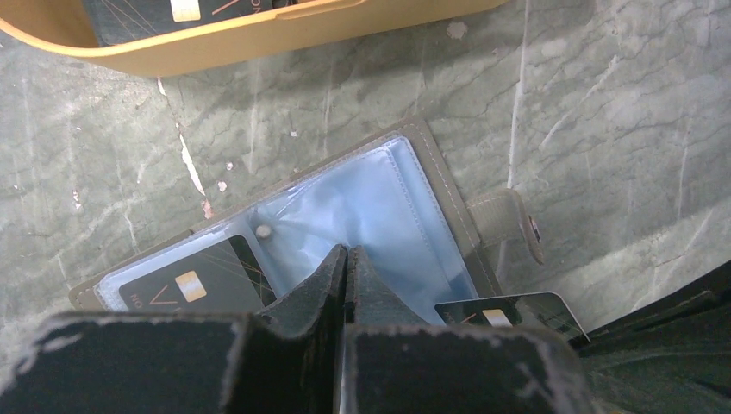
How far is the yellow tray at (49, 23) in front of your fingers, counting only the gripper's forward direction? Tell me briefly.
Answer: 3.8 cm forward.
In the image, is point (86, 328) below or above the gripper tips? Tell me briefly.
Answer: Point (86, 328) appears below the gripper tips in the image.
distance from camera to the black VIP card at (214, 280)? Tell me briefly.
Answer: Estimated at 14.1 cm.
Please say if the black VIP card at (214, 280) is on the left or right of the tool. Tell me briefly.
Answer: Should be left.
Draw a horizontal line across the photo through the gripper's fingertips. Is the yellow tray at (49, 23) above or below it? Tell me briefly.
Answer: The yellow tray at (49, 23) appears above the gripper's fingertips in the photo.
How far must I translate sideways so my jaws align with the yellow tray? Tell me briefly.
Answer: Best guess: 9.5 cm to the left.
